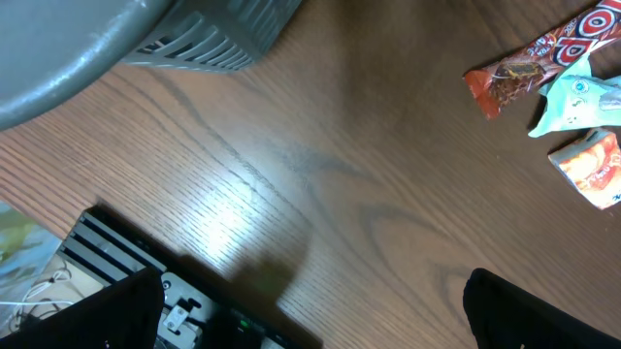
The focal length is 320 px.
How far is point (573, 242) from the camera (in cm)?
34.5
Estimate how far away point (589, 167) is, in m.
0.297
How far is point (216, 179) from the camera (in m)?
0.337
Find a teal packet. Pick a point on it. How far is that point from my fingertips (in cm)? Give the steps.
Where the fingertips would meet: pixel (309, 286), depth ≈ 9.5 cm
Teal packet: pixel (583, 107), depth ≈ 28.3 cm
Forward = object depth - fingertip depth = 28.3 - 9.5 = 18.8 cm
Right of the fingertips ≈ 24.7 cm
Down from the fingertips ≈ -9.6 cm
Straight-line distance = √(forward² + right² + down²) = √(18.8² + 24.7² + (-9.6)²) = 32.5 cm
